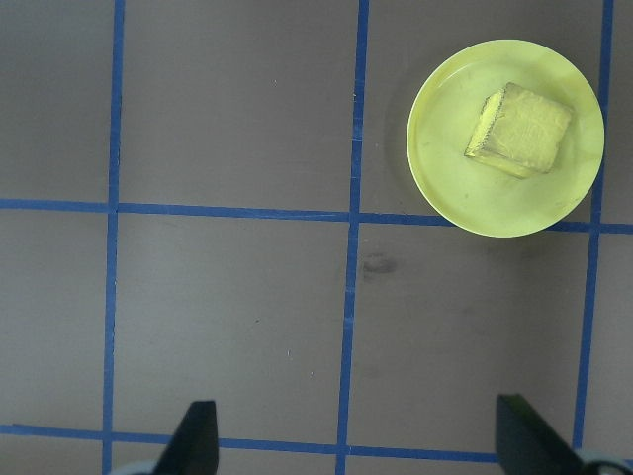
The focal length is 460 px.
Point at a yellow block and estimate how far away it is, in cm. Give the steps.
Position in the image: (520, 128)
Edges: (504, 171), (535, 94)
Span in pixels = sqrt((535 - 504)^2 + (171 - 94)^2) = 83 px
True span: about 7.1 cm
Depth = focal length * true span / span in pixels = 460 * 7.1 / 83 = 39.3 cm
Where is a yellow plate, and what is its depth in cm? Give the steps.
Position in the image: (445, 157)
Edges: (406, 139), (604, 139)
Span in pixels = 604 - 406 = 198 px
True span: about 18.5 cm
Depth = focal length * true span / span in pixels = 460 * 18.5 / 198 = 43.0 cm
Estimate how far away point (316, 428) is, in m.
0.47
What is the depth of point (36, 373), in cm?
47.4
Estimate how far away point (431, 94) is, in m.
0.44
